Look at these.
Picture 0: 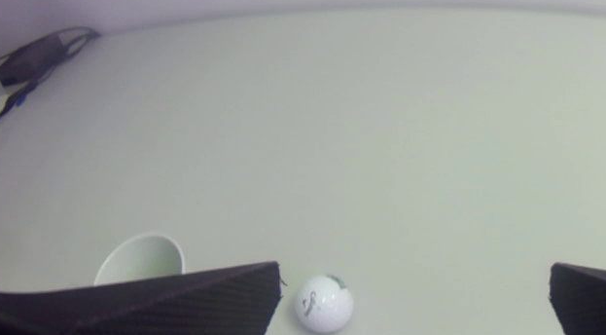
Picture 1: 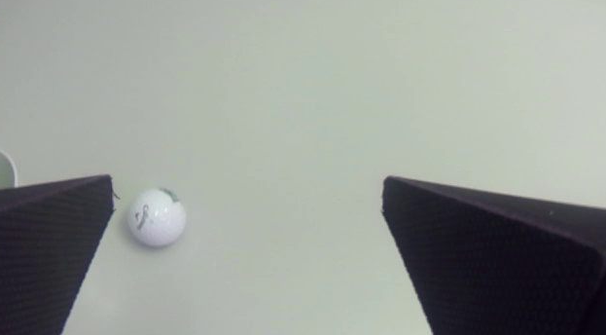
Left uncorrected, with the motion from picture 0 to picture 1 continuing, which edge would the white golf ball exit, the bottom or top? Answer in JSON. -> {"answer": "top"}
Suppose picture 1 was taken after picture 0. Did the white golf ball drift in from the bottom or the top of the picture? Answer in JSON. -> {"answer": "the bottom"}
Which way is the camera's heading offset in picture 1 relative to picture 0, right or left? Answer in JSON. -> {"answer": "right"}
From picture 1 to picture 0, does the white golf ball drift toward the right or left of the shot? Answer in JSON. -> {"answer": "right"}
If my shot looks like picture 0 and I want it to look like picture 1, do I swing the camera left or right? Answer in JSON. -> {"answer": "right"}
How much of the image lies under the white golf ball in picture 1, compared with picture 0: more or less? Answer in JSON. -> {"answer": "more"}
